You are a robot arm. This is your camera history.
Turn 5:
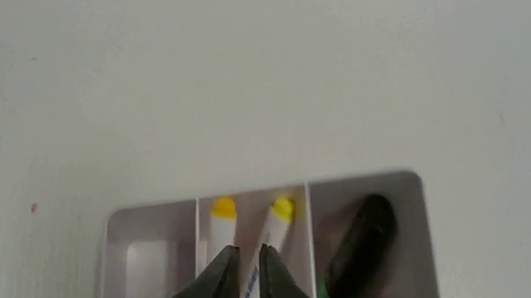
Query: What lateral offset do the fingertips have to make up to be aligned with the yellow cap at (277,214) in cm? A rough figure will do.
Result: 1cm to the right.
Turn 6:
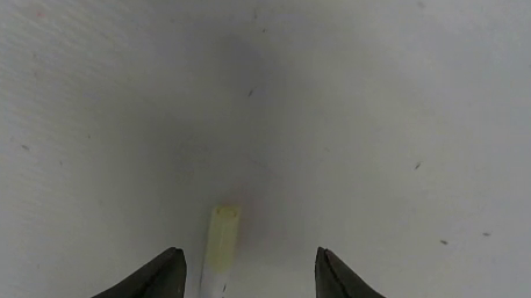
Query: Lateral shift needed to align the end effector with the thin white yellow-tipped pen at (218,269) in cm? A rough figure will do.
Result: 2cm to the left.
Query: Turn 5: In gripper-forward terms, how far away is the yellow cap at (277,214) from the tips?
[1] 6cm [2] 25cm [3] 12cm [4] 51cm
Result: [1] 6cm
